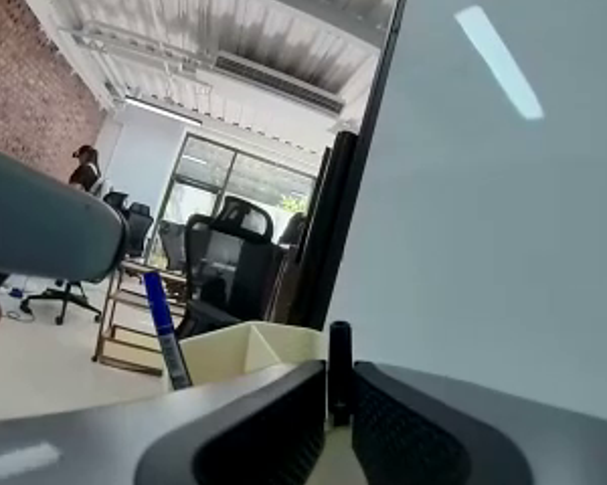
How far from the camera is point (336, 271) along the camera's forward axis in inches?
8.89

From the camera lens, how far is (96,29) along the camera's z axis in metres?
2.643

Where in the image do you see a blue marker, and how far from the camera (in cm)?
[168,332], 14.7 cm

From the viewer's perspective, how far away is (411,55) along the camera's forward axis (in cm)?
20.9

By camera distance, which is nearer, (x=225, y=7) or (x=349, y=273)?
(x=349, y=273)

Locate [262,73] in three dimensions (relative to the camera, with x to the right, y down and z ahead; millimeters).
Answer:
(-434, -1618, 2711)

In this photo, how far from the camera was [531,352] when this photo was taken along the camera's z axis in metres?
0.090

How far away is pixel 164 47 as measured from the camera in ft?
9.011

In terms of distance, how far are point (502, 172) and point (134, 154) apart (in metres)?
5.001

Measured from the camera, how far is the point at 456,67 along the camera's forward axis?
6.26 inches

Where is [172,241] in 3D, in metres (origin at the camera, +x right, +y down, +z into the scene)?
(-1.592, 0.002, 3.661)

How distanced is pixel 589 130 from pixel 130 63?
4636 mm

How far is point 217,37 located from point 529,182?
10.867 ft

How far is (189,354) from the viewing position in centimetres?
17.9

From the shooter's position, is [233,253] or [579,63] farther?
[233,253]

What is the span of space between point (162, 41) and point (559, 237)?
382.9 centimetres

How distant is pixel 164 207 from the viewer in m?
4.299

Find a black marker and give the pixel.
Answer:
(342, 356)
